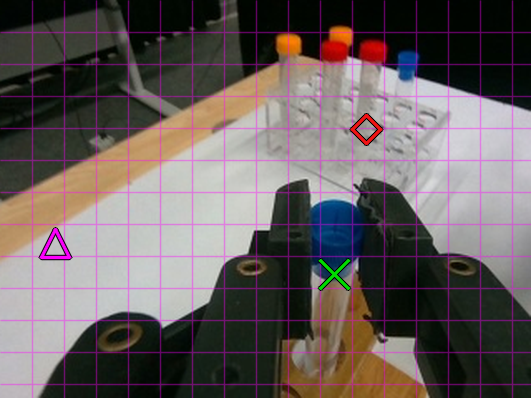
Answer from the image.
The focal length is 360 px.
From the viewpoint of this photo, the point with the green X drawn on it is 9cm away.
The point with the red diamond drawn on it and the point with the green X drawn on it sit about 23cm from each other.
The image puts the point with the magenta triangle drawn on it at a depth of 31cm.
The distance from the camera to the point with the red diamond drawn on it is 30cm.
